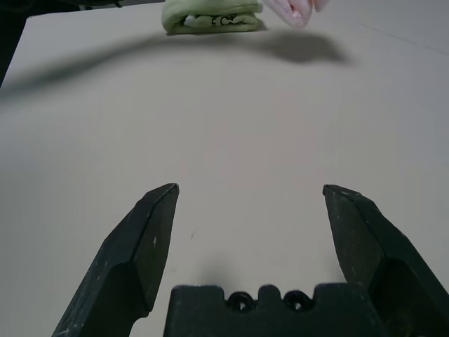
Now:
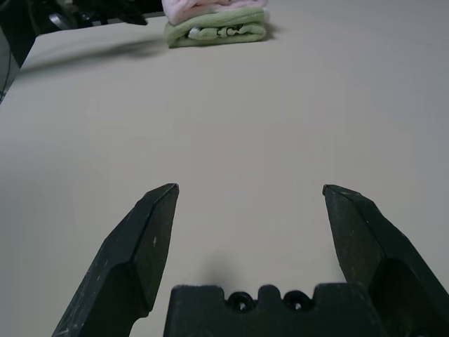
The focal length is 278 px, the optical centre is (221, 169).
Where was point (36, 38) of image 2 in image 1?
[27, 20]
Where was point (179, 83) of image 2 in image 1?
[179, 68]
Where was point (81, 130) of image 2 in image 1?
[88, 108]
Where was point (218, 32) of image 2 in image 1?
[213, 21]
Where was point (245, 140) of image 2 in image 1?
[244, 121]
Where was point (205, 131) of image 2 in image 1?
[207, 112]
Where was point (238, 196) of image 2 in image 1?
[240, 167]
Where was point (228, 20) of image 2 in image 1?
[223, 9]
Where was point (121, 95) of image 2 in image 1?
[123, 77]
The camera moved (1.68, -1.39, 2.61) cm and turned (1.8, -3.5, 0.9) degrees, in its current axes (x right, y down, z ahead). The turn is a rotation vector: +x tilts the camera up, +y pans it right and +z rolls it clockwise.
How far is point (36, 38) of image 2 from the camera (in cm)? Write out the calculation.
Same point in image 1: (27, 20)
Lens distortion: small
Without the rotation = (27, 20) rotated by (-1.8, 3.5, -0.9) degrees = (52, 39)
Shift in x = 52 − 36 = 16 px
Pixels from centre = 52 − 221 = -169 px
Depth = (focal length × move right − pixels from centre × move ahead) / shift = (278 × 1.68 − (-169) × 2.61) / 16 = (467.04 − (-441.09)) / 16 = 908.13 / 16 = 56.8 cm
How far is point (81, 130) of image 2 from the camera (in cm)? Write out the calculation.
Same point in image 1: (88, 108)
Lens distortion: small
Without the rotation = (88, 108) rotated by (-1.8, 3.5, -0.9) degrees = (108, 120)
Shift in x = 108 − 81 = 27 px
Pixels from centre = 108 − 221 = -113 px
Depth = (focal length × move right − pixels from centre × move ahead) / shift = (278 × 1.68 − (-113) × 2.61) / 27 = (467.04 − (-294.93)) / 27 = 761.97 / 27 = 28.2 cm
